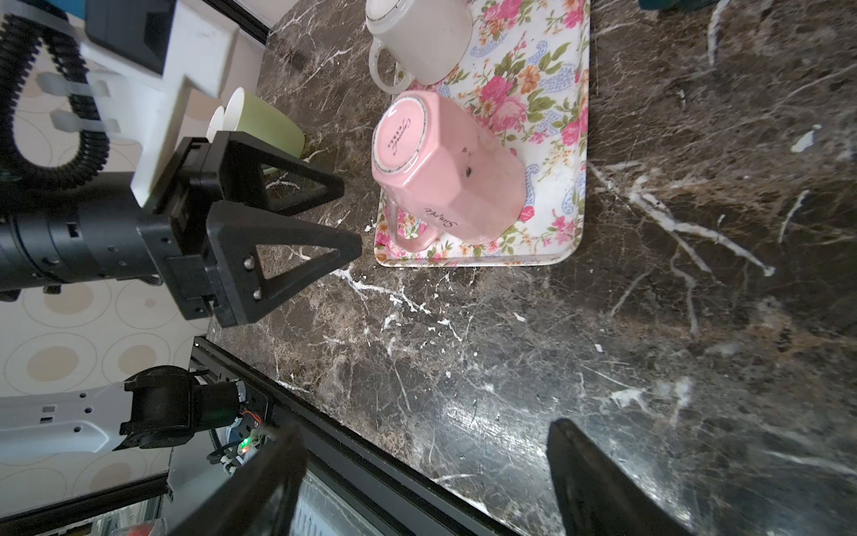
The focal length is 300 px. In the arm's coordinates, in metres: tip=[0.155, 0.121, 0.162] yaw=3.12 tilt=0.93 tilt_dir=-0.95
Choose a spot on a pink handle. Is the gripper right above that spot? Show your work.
Pink handle: at (412, 244)
Spot straight below the gripper: (562, 382)
Offset right in the image ≈ -0.138 m
Offset up in the image ≈ 0.121 m
Image right, in the arm's axes = (cos(yaw), sin(yaw)) = (cos(3.12), sin(3.12)) = (-1.000, 0.022)
Image up, in the arm's axes = (-sin(yaw), cos(yaw)) = (-0.022, -1.000)
Move = offset right × image right + offset up × image up = -0.138 × (-1.000, 0.022) + 0.121 × (-0.022, -1.000) = (0.135, -0.124) m
Goal = tip + move = (0.155, 0.121) + (0.135, -0.124) = (0.290, -0.003) m
Length of the move = √(0.135² + (-0.124)²) = 0.183 m
Lined up (within 0.02 m)? 0.183 ≥ 0.02, so no
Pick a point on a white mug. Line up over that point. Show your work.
White mug: at (424, 30)
Spot straight below the gripper: (562, 382)
Offset right in the image ≈ -0.078 m
Offset up in the image ≈ 0.295 m
Image right, in the arm's axes = (cos(yaw), sin(yaw)) = (cos(3.12), sin(3.12)) = (-1.000, 0.022)
Image up, in the arm's axes = (-sin(yaw), cos(yaw)) = (-0.022, -1.000)
Move = offset right × image right + offset up × image up = -0.078 × (-1.000, 0.022) + 0.295 × (-0.022, -1.000) = (0.072, -0.297) m
Goal = tip + move = (0.155, 0.121) + (0.072, -0.297) = (0.227, -0.176) m
Length of the move = √(0.072² + (-0.297)²) = 0.306 m
Lined up to begin with (within 0.02 m)? 0.306 ≥ 0.02, so no
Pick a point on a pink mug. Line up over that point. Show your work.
Pink mug: at (444, 170)
Spot straight below the gripper: (562, 382)
Offset right in the image ≈ -0.028 m
Offset up in the image ≈ 0.120 m
Image right, in the arm's axes = (cos(yaw), sin(yaw)) = (cos(3.12), sin(3.12)) = (-1.000, 0.022)
Image up, in the arm's axes = (-sin(yaw), cos(yaw)) = (-0.022, -1.000)
Move = offset right × image right + offset up × image up = -0.028 × (-1.000, 0.022) + 0.120 × (-0.022, -1.000) = (0.025, -0.121) m
Goal = tip + move = (0.155, 0.121) + (0.025, -0.121) = (0.180, 0.000) m
Length of the move = √(0.025² + (-0.121)²) = 0.124 m
Lined up to begin with (within 0.02 m)? 0.124 ≥ 0.02, so no
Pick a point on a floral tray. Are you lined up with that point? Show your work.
Floral tray: at (519, 81)
Spot straight below the gripper: (562, 382)
Offset right in the image ≈ -0.010 m
Offset up in the image ≈ 0.240 m
Image right, in the arm's axes = (cos(yaw), sin(yaw)) = (cos(3.12), sin(3.12)) = (-1.000, 0.022)
Image up, in the arm's axes = (-sin(yaw), cos(yaw)) = (-0.022, -1.000)
Move = offset right × image right + offset up × image up = -0.010 × (-1.000, 0.022) + 0.240 × (-0.022, -1.000) = (0.005, -0.240) m
Goal = tip + move = (0.155, 0.121) + (0.005, -0.240) = (0.160, -0.119) m
Length of the move = √(0.005² + (-0.240)²) = 0.240 m
Lined up (within 0.02 m)? 0.240 ≥ 0.02, so no
